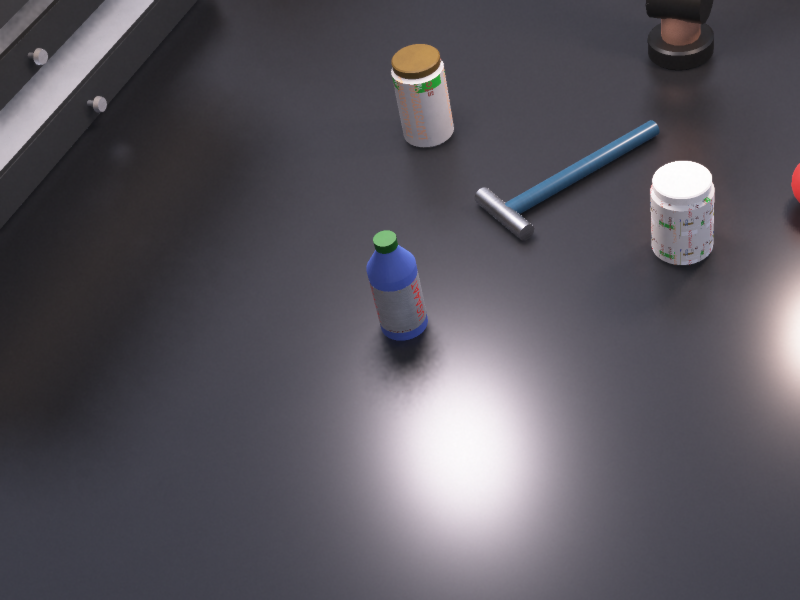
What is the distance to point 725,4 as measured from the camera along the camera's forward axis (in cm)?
208.2

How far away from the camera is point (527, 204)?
1784 millimetres

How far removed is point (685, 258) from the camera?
1655mm

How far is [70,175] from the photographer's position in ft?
6.704

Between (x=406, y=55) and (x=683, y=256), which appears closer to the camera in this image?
(x=683, y=256)

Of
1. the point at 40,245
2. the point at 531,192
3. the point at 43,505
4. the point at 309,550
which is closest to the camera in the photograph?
the point at 309,550

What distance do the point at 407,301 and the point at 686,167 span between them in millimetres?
408

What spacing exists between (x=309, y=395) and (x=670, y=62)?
0.823 meters

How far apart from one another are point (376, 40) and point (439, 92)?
350mm

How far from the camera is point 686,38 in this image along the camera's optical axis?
1.953 metres

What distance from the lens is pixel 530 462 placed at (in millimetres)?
1484

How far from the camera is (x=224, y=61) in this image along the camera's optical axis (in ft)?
7.247

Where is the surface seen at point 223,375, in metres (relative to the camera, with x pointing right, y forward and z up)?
(-0.239, 1.667, -0.102)

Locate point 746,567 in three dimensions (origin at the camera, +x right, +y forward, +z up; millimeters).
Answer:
(376, 1340, -291)

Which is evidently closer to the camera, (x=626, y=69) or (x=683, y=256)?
(x=683, y=256)

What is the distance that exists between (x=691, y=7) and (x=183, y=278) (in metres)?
0.876

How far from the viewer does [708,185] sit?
5.227 ft
